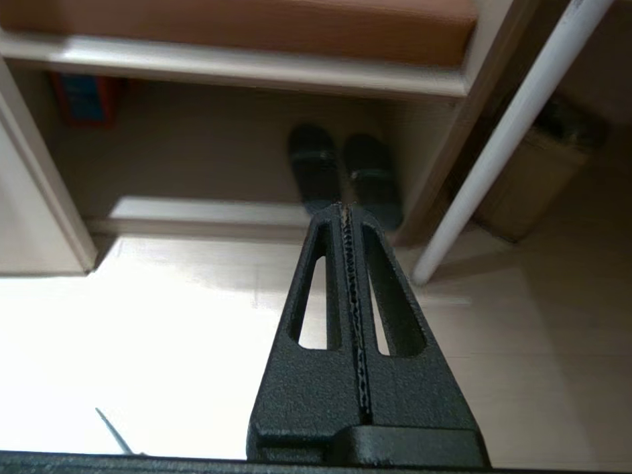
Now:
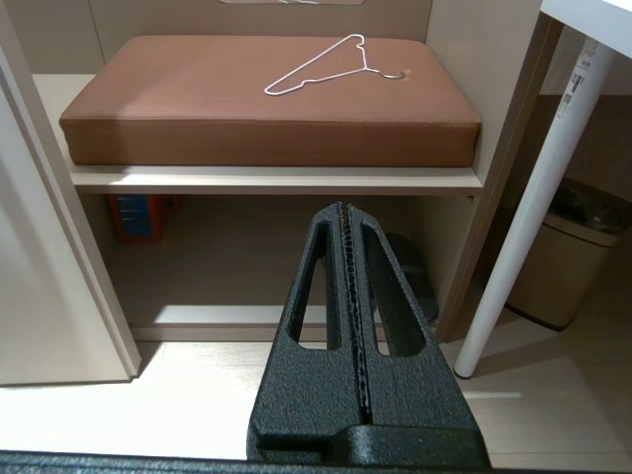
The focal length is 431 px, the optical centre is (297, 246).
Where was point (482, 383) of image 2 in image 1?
[436, 290]
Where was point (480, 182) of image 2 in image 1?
[465, 89]
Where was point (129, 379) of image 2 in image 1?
[84, 273]
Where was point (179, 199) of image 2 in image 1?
[134, 79]
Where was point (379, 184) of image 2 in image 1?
[358, 81]
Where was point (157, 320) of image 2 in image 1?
[113, 214]
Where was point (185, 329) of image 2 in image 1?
[144, 224]
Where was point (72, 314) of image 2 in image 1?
[16, 206]
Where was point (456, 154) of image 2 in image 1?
[445, 52]
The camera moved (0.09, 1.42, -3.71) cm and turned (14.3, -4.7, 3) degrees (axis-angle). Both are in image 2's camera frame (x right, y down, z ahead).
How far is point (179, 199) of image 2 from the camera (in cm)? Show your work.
Same point in image 1: (134, 79)
Lens distortion: small
With the camera's turn undone = (134, 79) rotated by (-14.3, 4.7, -3) degrees = (176, 204)
Disparity in y = 204 - 199 = 5 px, too small to triangulate
Estimated depth ≈ 123.2 cm
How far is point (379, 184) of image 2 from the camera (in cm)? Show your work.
Same point in image 1: (358, 81)
Lens distortion: small
With the camera's turn undone = (358, 81) rotated by (-14.3, 4.7, -3) degrees = (384, 191)
Disparity in y = 191 - 184 = 7 px, too small to triangulate
Estimated depth ≈ 69.6 cm
